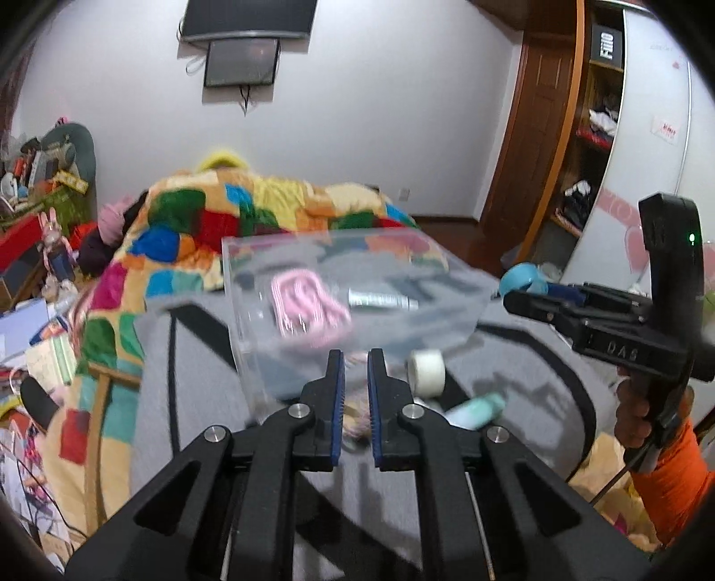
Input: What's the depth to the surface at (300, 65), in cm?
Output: 117 cm.
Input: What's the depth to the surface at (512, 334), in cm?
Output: 32 cm.
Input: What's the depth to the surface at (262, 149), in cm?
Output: 142 cm.
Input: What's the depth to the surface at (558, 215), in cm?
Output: 118 cm.
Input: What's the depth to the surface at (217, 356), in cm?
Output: 23 cm.
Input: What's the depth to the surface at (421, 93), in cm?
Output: 152 cm.
